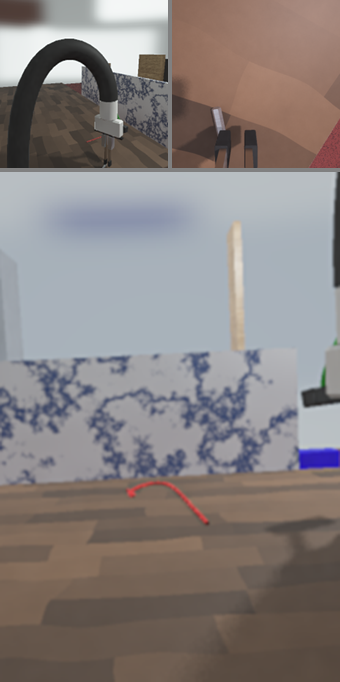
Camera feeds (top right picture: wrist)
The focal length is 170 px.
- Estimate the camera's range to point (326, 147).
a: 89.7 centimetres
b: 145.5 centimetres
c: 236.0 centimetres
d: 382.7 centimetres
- a
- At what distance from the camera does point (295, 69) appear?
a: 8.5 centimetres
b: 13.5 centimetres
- b
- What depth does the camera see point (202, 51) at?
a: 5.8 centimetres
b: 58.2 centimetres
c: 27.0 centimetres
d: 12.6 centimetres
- d
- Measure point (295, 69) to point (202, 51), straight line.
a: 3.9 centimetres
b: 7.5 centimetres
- b
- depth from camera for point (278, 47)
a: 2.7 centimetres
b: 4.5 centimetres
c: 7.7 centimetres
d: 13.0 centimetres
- d
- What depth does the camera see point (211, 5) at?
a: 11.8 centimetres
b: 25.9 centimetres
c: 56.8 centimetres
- a
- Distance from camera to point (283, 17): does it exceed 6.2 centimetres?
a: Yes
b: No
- a
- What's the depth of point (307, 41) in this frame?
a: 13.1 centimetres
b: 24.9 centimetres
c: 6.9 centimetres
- a
